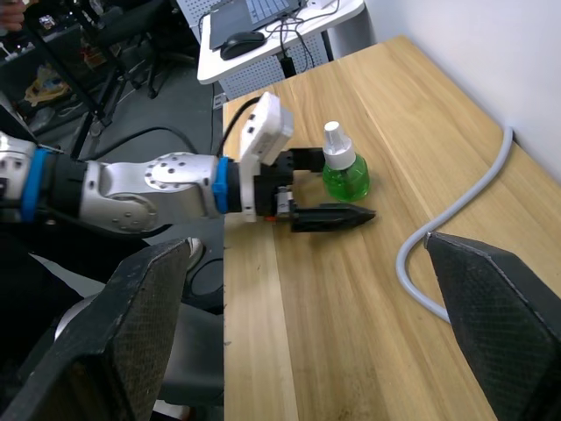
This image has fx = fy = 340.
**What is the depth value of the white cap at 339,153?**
30.9 cm.

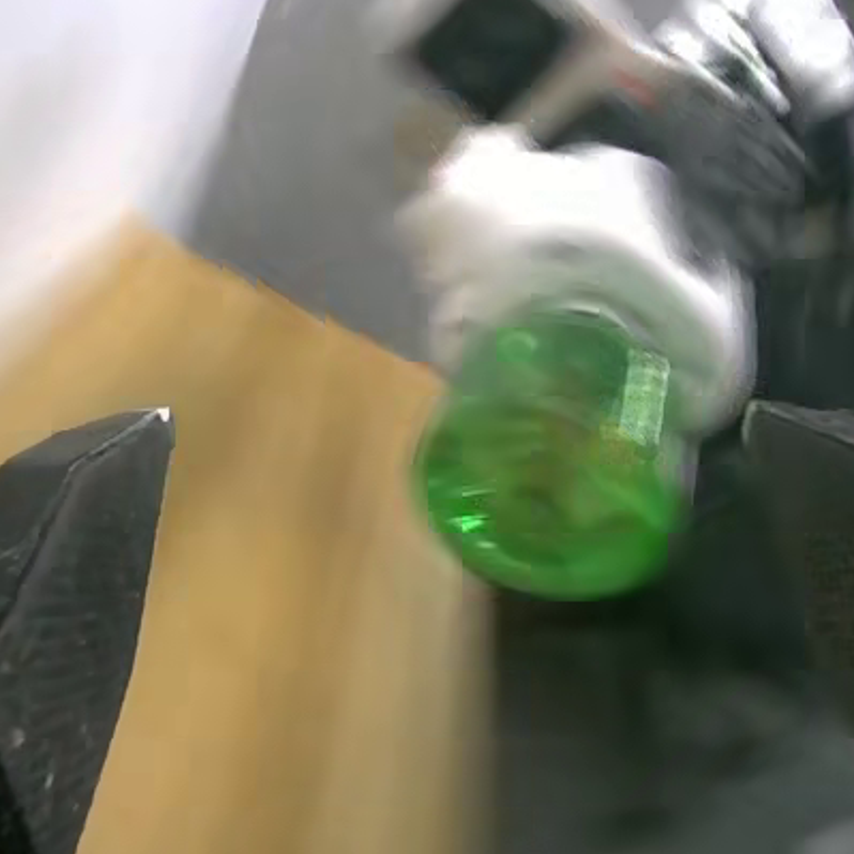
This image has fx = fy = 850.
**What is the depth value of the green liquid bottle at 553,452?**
13.8 cm.

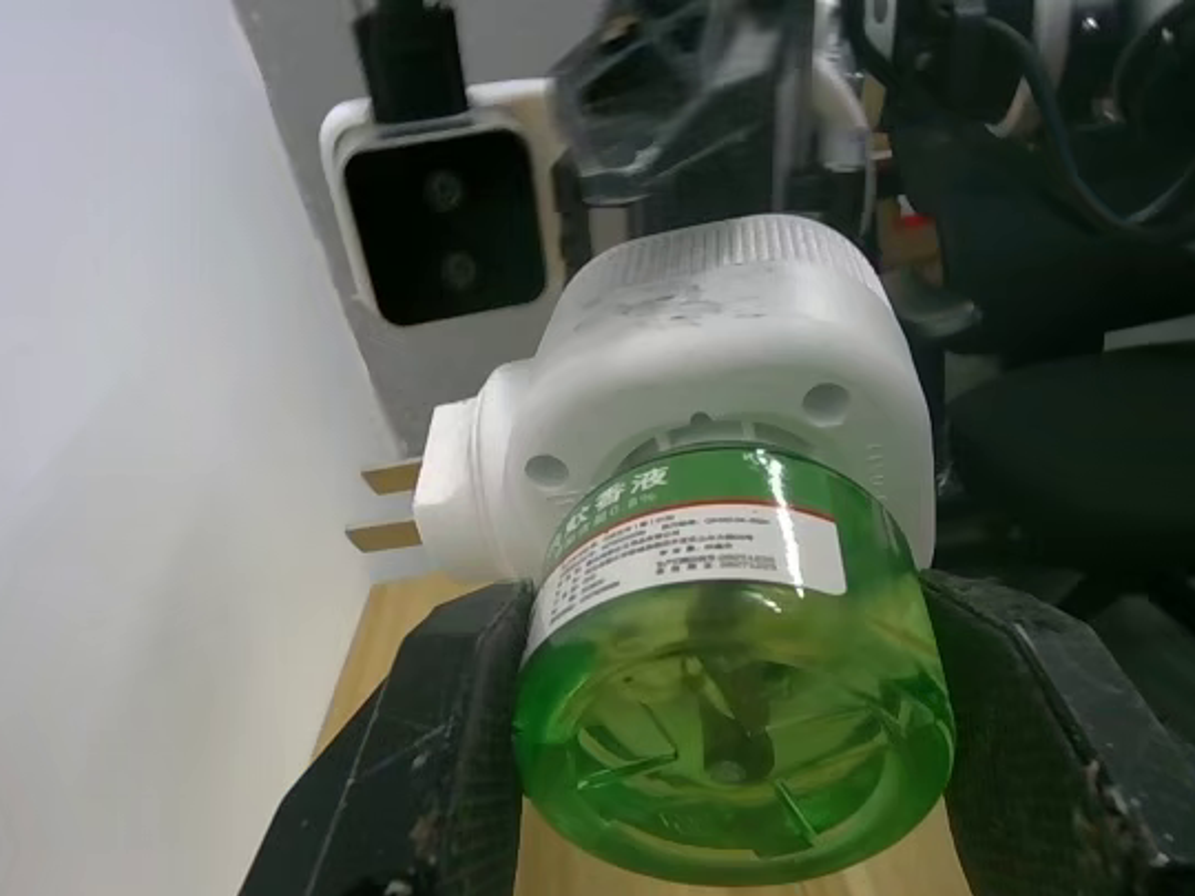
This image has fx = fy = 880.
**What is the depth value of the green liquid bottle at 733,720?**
7.7 cm.

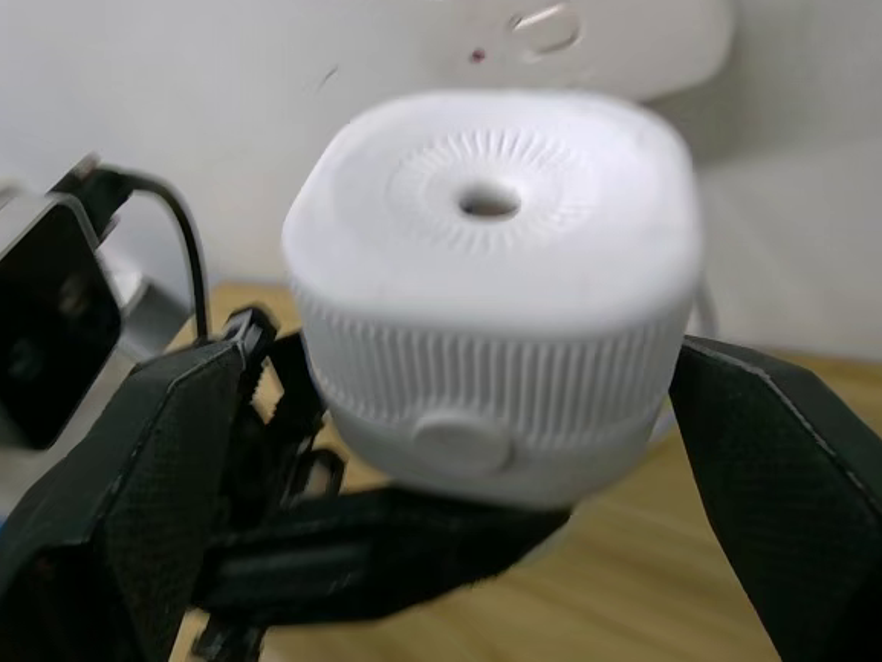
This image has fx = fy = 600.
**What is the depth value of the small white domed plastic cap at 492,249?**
8.0 cm.

